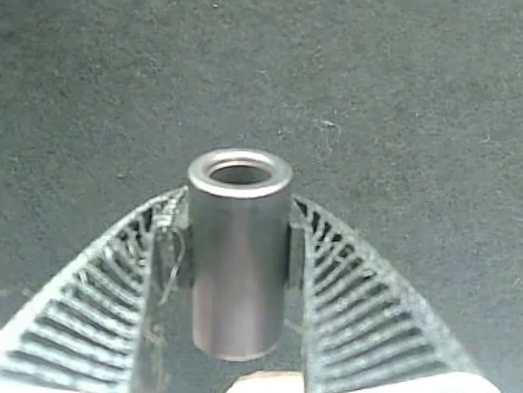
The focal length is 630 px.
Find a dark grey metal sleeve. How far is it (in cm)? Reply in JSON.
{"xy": [239, 189], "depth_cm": 11.6}
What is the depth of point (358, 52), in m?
0.273
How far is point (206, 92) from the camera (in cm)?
27.6
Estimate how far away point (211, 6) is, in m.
0.283
